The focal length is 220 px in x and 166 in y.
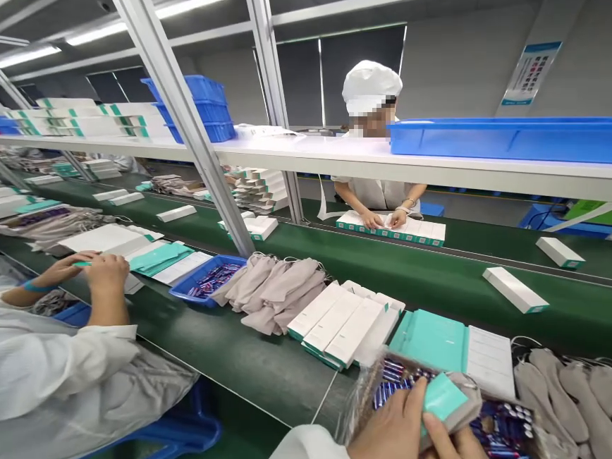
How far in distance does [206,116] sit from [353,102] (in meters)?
0.425

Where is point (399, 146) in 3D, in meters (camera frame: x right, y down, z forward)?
(0.163, -0.191, 0.359)

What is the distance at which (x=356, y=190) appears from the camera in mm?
1043

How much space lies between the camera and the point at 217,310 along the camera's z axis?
69.2cm

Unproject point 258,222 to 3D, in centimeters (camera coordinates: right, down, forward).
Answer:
(-20.4, -4.4, 102.7)

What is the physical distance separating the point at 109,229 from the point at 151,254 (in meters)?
0.331

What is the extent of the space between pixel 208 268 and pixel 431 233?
0.831 metres

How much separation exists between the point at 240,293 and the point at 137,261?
50.1 centimetres

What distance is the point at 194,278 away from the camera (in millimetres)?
748

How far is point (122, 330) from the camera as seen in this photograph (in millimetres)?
538

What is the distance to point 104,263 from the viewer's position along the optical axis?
64.0 centimetres

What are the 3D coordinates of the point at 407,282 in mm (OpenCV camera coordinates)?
(309, 209, 627)

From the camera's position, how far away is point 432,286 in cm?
60.9

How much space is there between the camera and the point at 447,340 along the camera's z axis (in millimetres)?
452

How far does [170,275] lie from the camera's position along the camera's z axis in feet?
2.563

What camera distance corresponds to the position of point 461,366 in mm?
410
